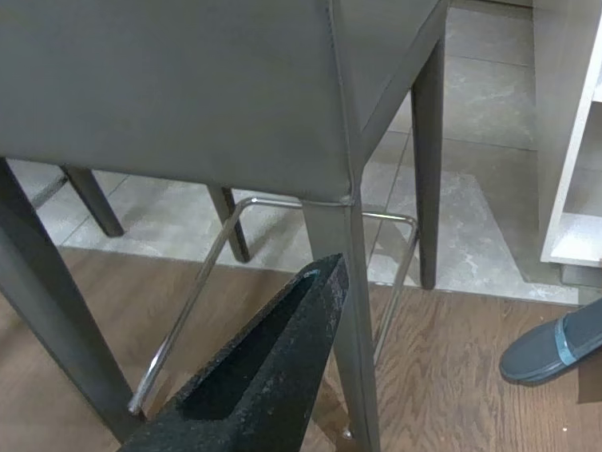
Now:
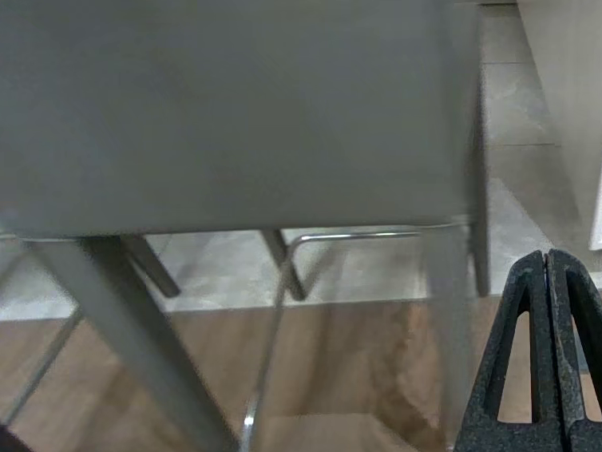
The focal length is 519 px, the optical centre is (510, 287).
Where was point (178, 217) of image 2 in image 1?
[53, 147]
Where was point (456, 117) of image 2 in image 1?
[341, 94]
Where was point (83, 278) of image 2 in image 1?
out of view
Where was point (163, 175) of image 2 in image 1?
[33, 99]
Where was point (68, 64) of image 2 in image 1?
out of view
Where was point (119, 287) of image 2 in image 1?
out of view
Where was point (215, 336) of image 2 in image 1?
[148, 283]
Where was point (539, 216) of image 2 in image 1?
[503, 219]
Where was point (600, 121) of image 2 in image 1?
[565, 134]
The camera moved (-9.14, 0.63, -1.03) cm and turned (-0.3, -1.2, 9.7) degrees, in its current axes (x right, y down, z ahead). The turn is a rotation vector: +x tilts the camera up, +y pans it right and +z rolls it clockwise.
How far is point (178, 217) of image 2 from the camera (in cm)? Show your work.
In image 1: (53, 147)
Lens distortion: too large to triangulate
Depth ≈ 40.7 cm
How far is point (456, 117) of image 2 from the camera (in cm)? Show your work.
In image 1: (341, 94)
Lens distortion: small
Corrected for the turn = (341, 94) rotated by (0.3, 1.2, -9.7) degrees = (323, 122)
Parallax in x = 323 − 456 = -133 px
Pixels from centre = 323 − 510 = -187 px
Depth = (focal length × move right − pixels from centre × move ahead) ÷ parallax = (519 × (-9.14) − (-187) × (-1.03)) ÷ (-133) = (-4743.66 − 192.61) ÷ (-133) = -4936.27 ÷ (-133) = 37.1 cm
